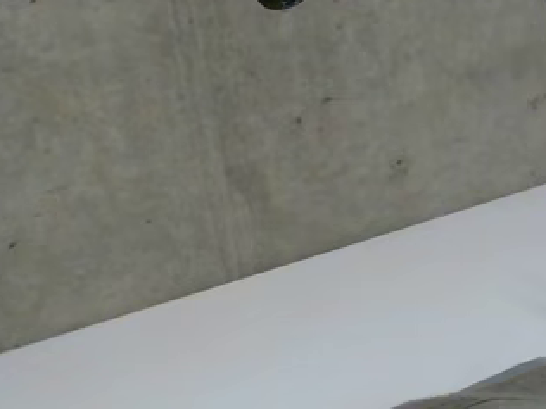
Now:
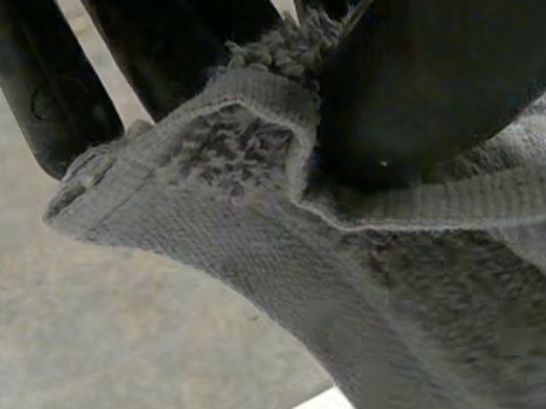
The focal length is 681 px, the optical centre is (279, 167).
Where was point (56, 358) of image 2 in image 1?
out of view
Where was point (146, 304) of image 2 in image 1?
out of view
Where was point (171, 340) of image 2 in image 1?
out of view
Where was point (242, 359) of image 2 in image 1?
out of view
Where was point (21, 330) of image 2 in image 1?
out of view
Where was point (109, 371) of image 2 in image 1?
out of view
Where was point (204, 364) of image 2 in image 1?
out of view
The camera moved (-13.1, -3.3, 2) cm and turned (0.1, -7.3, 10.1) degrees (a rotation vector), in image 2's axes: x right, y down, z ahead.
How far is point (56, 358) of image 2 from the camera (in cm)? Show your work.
In image 1: out of view, so can't triangulate
Depth by eye ≈ 60.3 cm
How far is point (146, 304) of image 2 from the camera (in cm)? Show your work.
In image 1: out of view, so can't triangulate
Depth by eye ≈ 61.9 cm
